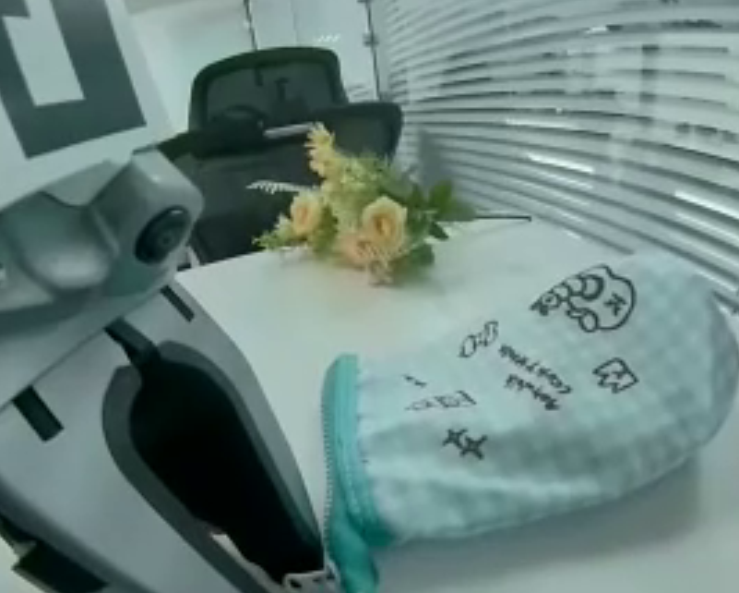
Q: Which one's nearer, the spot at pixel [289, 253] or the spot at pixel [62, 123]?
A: The nearer one is the spot at pixel [62, 123].
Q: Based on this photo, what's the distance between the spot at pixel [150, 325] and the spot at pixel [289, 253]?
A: Approximately 16.7in.
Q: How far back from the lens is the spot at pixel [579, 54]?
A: I'd say 18.7in.
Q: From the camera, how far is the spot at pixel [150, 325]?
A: Close to 5.0in.
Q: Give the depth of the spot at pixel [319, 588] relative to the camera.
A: The spot at pixel [319, 588] sits about 5.0in away.
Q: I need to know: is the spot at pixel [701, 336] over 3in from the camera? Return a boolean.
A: true
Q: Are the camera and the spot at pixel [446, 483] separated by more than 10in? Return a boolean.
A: false
